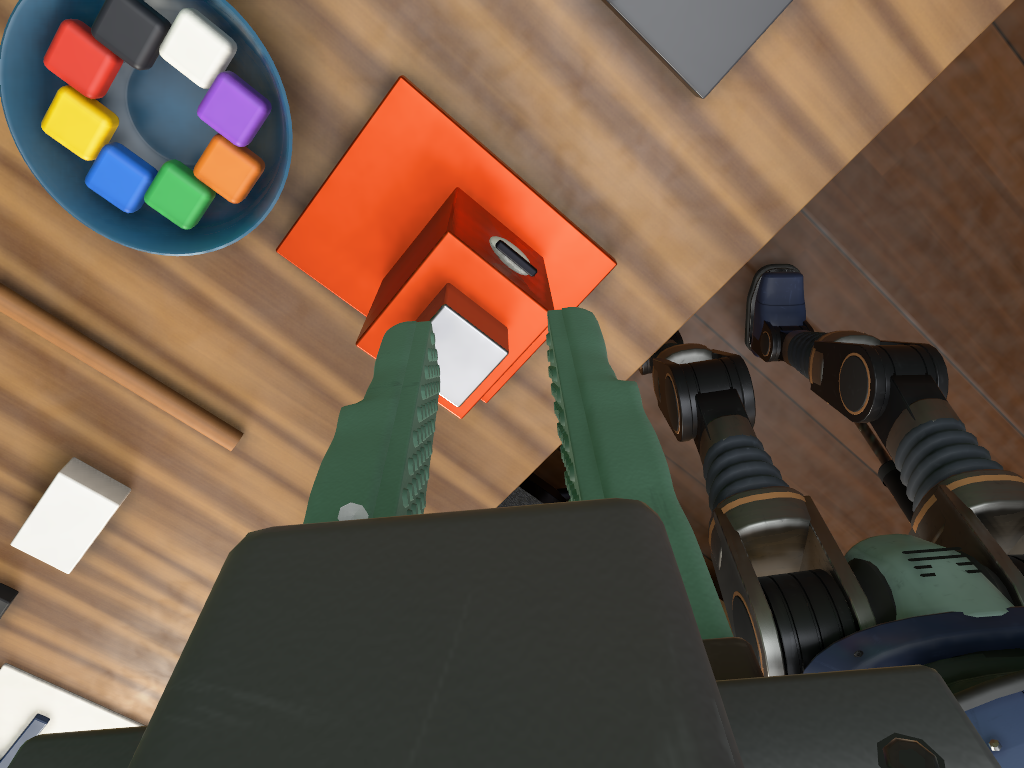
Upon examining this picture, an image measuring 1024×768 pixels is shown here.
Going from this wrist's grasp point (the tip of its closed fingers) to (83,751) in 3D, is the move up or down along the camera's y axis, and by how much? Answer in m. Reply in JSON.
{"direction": "down", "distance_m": 0.040}

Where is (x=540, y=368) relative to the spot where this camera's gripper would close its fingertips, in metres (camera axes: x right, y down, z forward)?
(0.030, -0.005, 0.471)

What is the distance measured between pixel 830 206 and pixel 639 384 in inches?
19.98

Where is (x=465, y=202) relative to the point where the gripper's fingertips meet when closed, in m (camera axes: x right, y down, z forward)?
(-0.030, -0.125, 0.352)

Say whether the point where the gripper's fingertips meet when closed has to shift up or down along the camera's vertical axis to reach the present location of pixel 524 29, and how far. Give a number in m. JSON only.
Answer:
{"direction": "up", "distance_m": 0.249}

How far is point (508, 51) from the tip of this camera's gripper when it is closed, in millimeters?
423

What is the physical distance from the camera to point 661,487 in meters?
0.102

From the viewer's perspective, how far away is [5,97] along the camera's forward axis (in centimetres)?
46.6

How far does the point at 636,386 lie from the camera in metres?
0.128

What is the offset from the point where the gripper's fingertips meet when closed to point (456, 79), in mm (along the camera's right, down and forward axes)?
(-37, -219, 359)

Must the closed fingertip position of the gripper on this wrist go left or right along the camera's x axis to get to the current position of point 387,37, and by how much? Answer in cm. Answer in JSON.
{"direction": "left", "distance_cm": 8.6}

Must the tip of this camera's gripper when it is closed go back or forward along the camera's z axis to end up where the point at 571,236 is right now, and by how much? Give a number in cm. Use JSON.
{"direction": "forward", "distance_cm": 39.7}

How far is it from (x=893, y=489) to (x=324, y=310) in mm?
807

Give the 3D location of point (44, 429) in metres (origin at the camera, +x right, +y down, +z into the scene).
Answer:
(-0.435, 0.042, 0.656)

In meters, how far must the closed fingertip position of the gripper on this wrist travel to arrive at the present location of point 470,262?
0.279

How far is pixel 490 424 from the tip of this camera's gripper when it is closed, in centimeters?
49.9

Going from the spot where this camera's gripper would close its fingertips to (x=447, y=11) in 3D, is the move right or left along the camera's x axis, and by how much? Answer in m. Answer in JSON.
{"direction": "left", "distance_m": 0.042}

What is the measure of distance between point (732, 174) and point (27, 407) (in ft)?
2.141

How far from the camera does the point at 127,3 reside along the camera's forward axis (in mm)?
447

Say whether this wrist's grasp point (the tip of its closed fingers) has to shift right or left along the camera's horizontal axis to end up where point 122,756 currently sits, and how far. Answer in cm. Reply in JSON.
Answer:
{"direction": "left", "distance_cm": 2.8}
